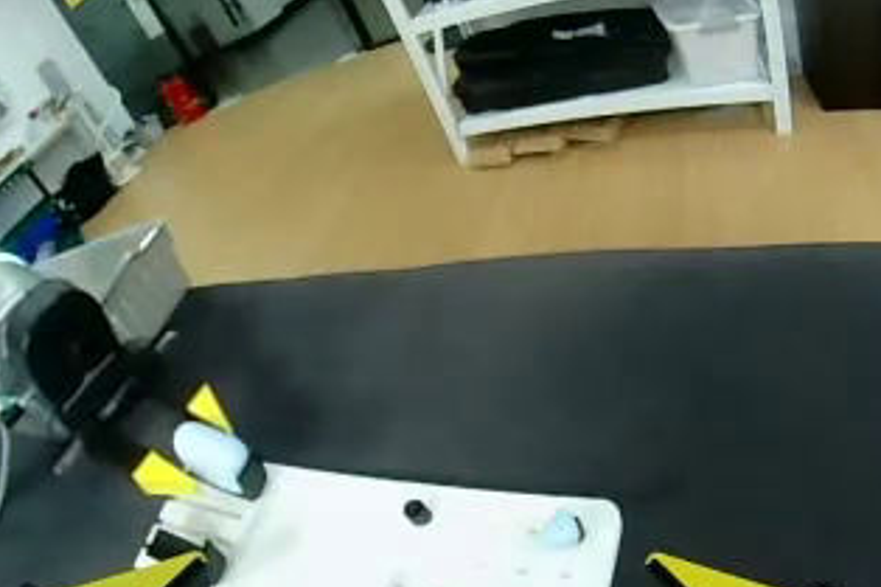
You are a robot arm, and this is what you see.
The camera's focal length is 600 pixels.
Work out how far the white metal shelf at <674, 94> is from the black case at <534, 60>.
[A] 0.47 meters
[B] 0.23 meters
A
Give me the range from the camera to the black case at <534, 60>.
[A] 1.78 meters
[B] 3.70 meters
A
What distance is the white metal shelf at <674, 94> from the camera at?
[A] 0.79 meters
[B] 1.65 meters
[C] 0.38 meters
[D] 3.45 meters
B
